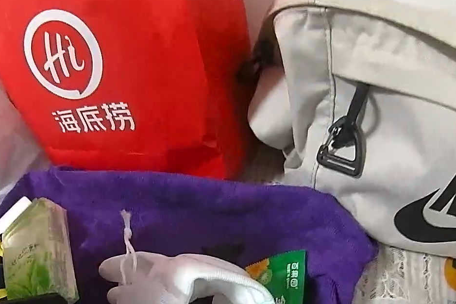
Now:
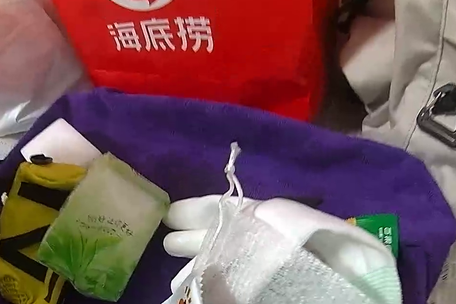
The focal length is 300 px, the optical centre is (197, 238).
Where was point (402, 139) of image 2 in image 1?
[309, 178]
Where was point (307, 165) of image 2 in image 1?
[226, 217]
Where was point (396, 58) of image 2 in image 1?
[292, 104]
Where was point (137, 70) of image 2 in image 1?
[81, 148]
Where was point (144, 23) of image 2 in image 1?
[79, 110]
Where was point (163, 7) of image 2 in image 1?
[90, 95]
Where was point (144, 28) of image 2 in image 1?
[80, 114]
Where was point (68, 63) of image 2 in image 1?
[27, 142]
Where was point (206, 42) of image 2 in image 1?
[129, 122]
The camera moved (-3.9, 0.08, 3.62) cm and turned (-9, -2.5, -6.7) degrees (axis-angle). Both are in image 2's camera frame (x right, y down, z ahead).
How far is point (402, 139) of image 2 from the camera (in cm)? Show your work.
Match in image 1: (309, 178)
Lens distortion: too large to triangulate
Depth by eye ≈ 15.5 cm
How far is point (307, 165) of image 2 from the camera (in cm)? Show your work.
Match in image 1: (226, 217)
Lens distortion: too large to triangulate
Depth by eye ≈ 19.6 cm
